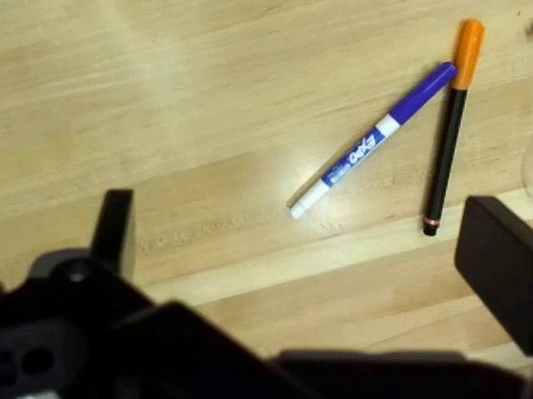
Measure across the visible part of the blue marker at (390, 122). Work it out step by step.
True span ≈ 13.6 cm
Edge pixels: (290, 214), (453, 65)
Span in the image = √((453 - 290)² + (214 - 65)²) = 221 px
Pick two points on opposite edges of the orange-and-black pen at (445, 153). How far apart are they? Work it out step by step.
True span ≈ 14.2 cm
Edge pixels: (427, 234), (475, 19)
Span in the image = √((475 - 427)² + (234 - 19)²) = 220 px
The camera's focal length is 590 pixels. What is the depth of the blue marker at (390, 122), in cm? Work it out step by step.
Depth = focal length × true span / span in the image = 590 × 13.6 / 221 = 36.3 cm
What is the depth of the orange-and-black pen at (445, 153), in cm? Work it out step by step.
Depth = focal length × true span / span in the image = 590 × 14.2 / 220 = 38.1 cm
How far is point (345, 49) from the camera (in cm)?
35.8
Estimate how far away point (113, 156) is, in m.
0.38
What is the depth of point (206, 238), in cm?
40.4
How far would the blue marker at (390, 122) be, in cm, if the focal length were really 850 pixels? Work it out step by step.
Depth = focal length × true span / span in the image = 850 × 13.6 / 221 = 52.3 cm
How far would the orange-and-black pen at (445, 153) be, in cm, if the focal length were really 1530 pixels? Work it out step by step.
Depth = focal length × true span / span in the image = 1530 × 14.2 / 220 = 98.8 cm
